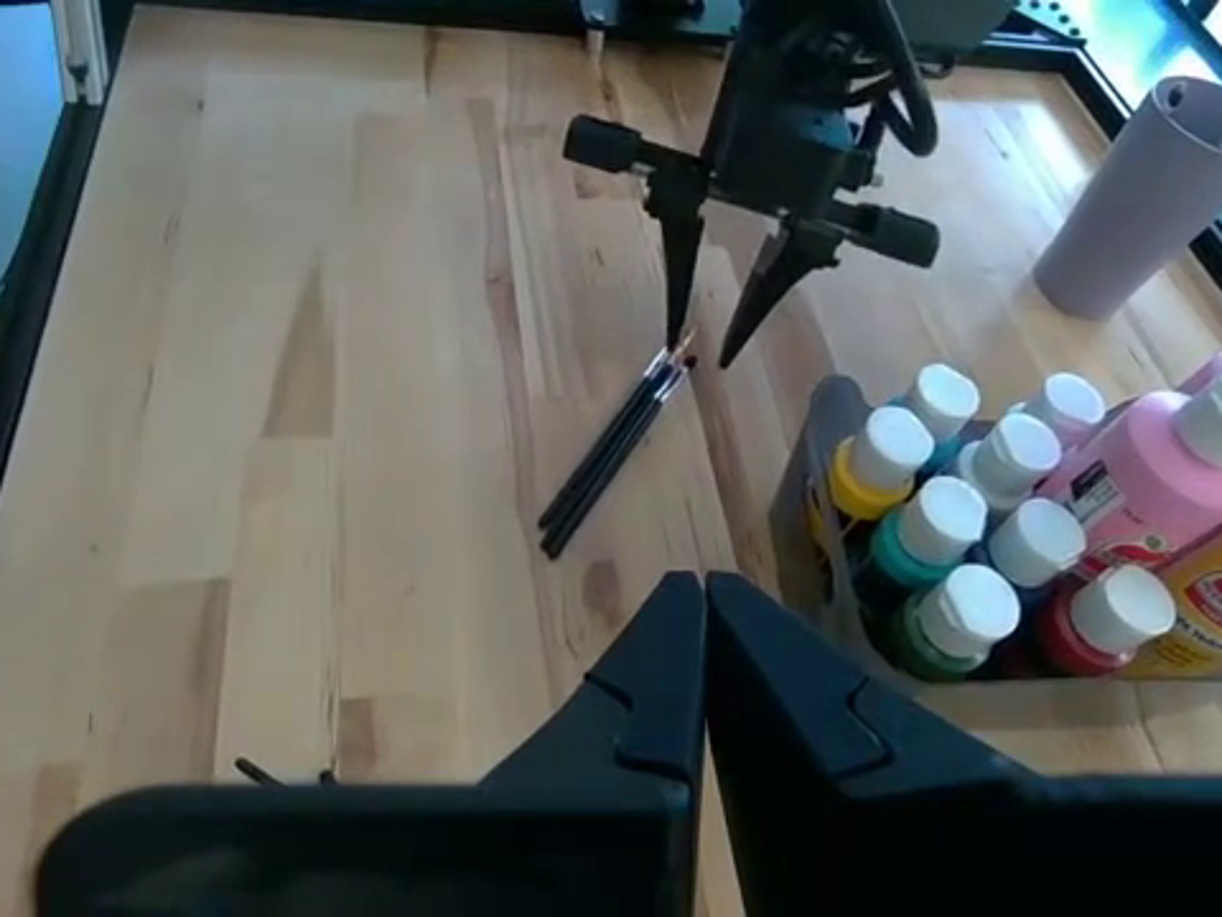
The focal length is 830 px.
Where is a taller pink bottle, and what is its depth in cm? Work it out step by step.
Position in the image: (1159, 480)
Endpoints: (1130, 404), (1211, 527)
Apparent size = √((1211 − 1130)² + (527 − 404)²) = 147 px
Physical size ≈ 4.9 cm
Distance = focal length × physical size / apparent size = 830 × 4.9 / 147 = 27.7 cm
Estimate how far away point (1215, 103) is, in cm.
45.8
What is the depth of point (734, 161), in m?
0.370
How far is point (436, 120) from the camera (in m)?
0.527
